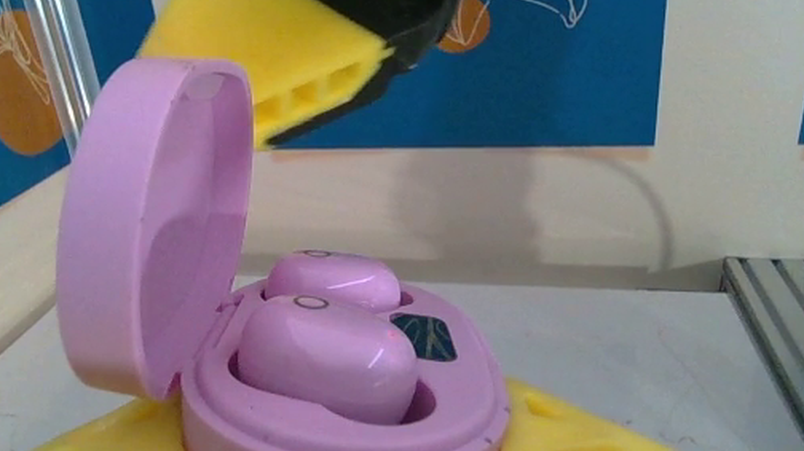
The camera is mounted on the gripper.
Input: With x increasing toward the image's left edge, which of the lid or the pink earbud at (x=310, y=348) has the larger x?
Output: The lid.
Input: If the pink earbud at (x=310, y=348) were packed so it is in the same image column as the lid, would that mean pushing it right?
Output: No.
